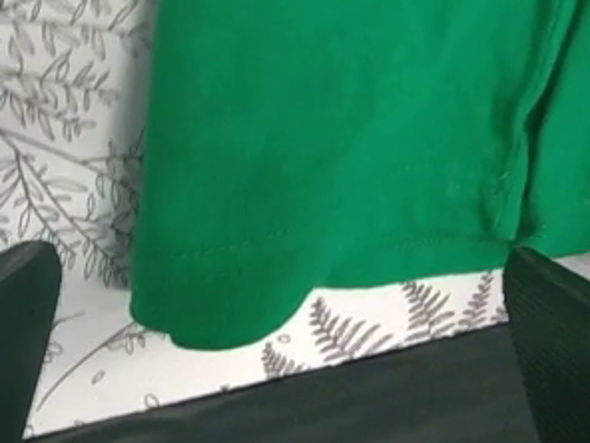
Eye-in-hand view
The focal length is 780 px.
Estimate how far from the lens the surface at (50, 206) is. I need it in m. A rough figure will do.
0.17

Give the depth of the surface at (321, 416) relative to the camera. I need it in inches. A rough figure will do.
11

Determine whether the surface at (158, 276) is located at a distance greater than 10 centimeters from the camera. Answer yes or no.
yes

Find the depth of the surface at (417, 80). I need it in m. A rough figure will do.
0.20

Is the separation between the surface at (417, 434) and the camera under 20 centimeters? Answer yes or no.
no

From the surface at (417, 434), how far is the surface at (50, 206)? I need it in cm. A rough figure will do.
20

